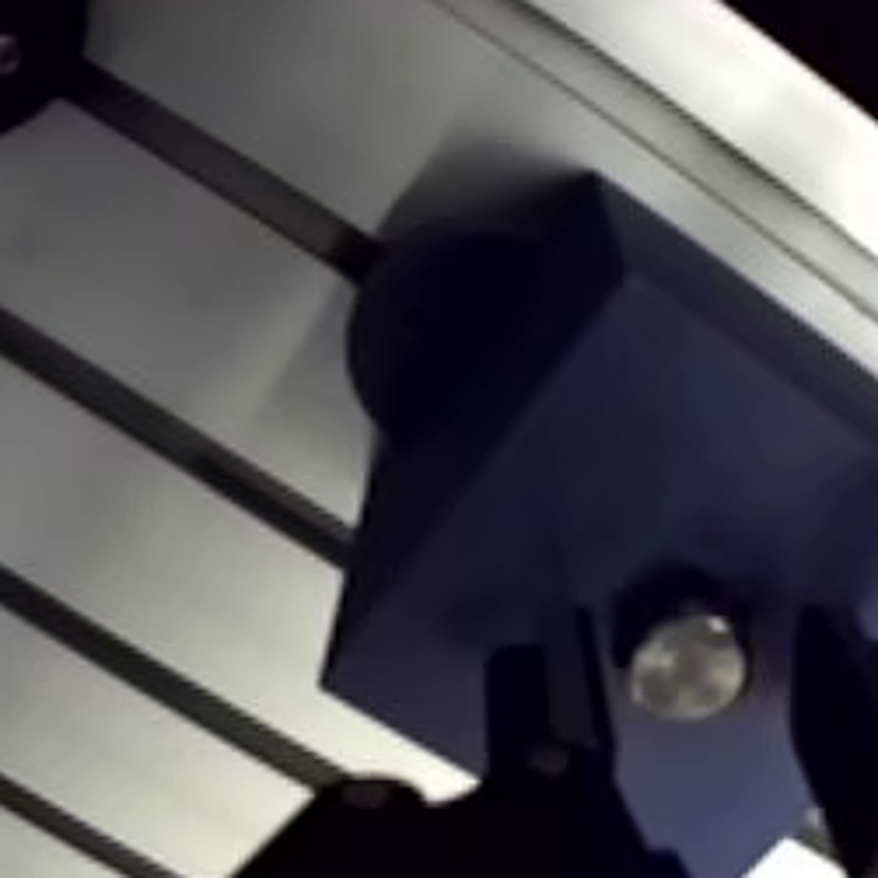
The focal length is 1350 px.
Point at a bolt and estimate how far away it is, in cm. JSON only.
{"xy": [683, 662], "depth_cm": 17.8}
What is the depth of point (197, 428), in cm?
25.2
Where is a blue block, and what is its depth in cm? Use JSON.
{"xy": [648, 505], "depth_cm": 17.6}
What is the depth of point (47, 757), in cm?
28.6
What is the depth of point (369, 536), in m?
0.21
